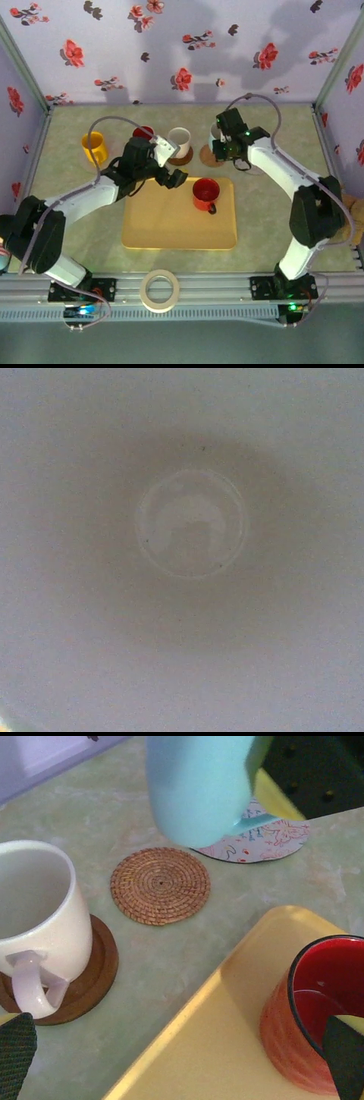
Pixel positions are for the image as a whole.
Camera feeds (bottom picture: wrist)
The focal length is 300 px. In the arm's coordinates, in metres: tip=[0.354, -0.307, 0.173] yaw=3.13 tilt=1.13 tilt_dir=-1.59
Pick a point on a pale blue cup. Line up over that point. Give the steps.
Pale blue cup: at (197, 785)
Going straight down, the gripper lands at: (177, 1078)
Gap right in the image ~ 0.011 m
Gap up in the image ~ 0.127 m
Image right, in the arm's axes = (cos(yaw), sin(yaw)) = (cos(3.13), sin(3.13)) = (-1.000, 0.012)
Image up, in the arm's axes = (-sin(yaw), cos(yaw)) = (-0.012, -1.000)
Move = gap right * image right + gap up * image up = 0.011 * (-1.000, 0.012) + 0.127 * (-0.012, -1.000) = (-0.013, -0.127) m
Target = tip + move = (0.354, -0.307) + (-0.013, -0.127) = (0.341, -0.434) m
Length of the move = sqrt((-0.013)**2 + (-0.127)**2) = 0.128 m
Lined up before the move (within 0.02 m)? 0.128 >= 0.02, so no
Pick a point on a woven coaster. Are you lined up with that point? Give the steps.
Woven coaster: at (160, 885)
Going straight down, the gripper lands at: (177, 1078)
Gap right in the image ~ -0.019 m
Gap up in the image ~ 0.185 m
Image right, in the arm's axes = (cos(yaw), sin(yaw)) = (cos(3.13), sin(3.13)) = (-1.000, 0.012)
Image up, in the arm's axes = (-sin(yaw), cos(yaw)) = (-0.012, -1.000)
Move = gap right * image right + gap up * image up = -0.019 * (-1.000, 0.012) + 0.185 * (-0.012, -1.000) = (0.017, -0.185) m
Target = tip + move = (0.354, -0.307) + (0.017, -0.185) = (0.371, -0.492) m
Length of the move = sqrt(0.017**2 + (-0.185)**2) = 0.186 m
Lined up (within 0.02 m)? 0.186 >= 0.02, so no
